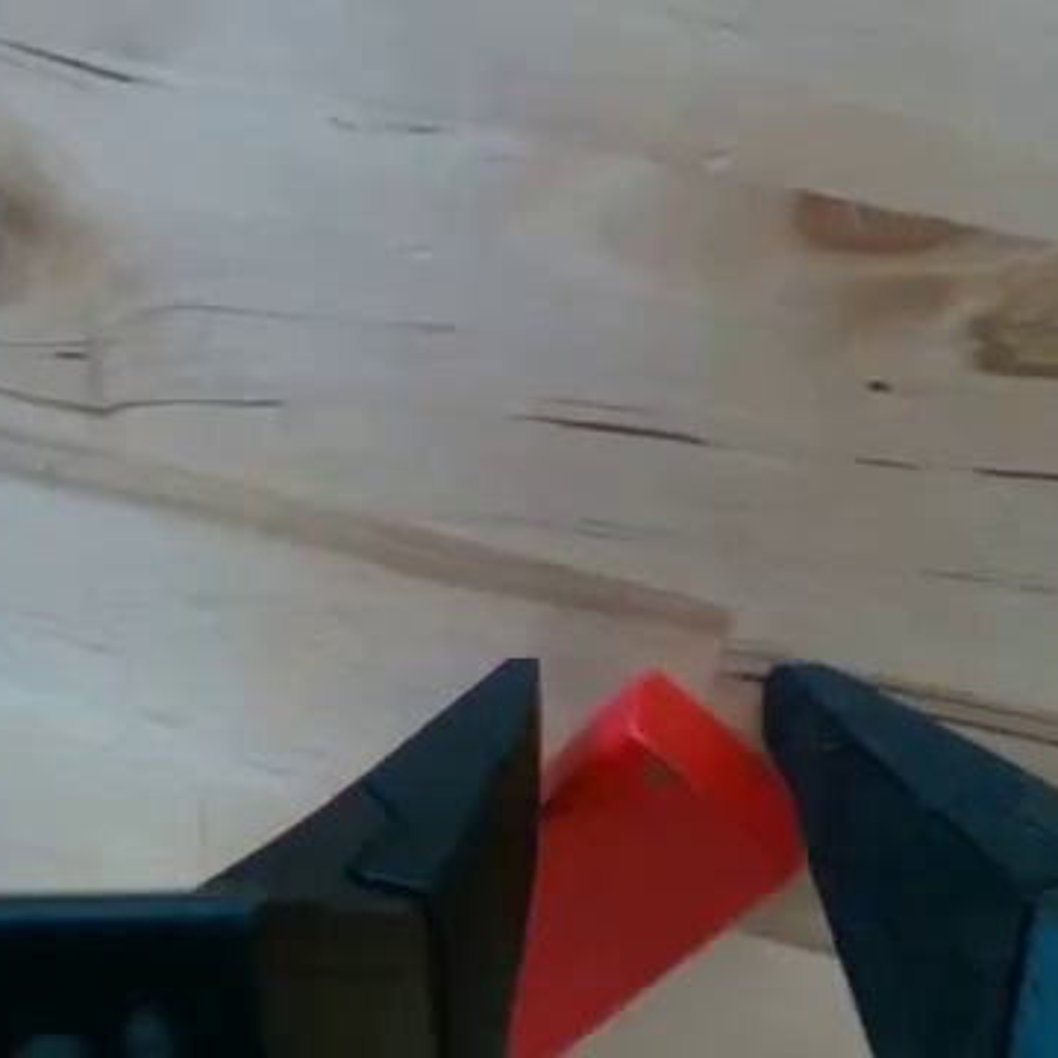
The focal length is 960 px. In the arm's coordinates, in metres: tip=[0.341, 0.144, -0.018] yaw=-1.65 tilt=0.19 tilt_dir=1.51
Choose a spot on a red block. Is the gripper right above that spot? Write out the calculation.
Red block: pixel (648, 833)
Going straight down, the gripper lands at: (684, 694)
Gap right in the image ≈ -0.002 m
Gap up in the image ≈ -0.007 m
Image right, in the arm's axes = (cos(yaw), sin(yaw)) = (cos(-1.65), sin(-1.65)) = (-0.079, -0.997)
Image up, in the arm's axes = (-sin(yaw), cos(yaw)) = (0.997, -0.079)
Move = gap right × image right + gap up × image up = -0.002 × (-0.079, -0.997) + (-0.007) × (0.997, -0.079) = (-0.007, 0.003) m
New position = tip + move = (0.341, 0.144) + (-0.007, 0.003) = (0.334, 0.147) m
Distance to move = √((-0.007)² + 0.003²) = 0.008 m
Lined up (within 0.02 m)? 0.008 < 0.02, so yes
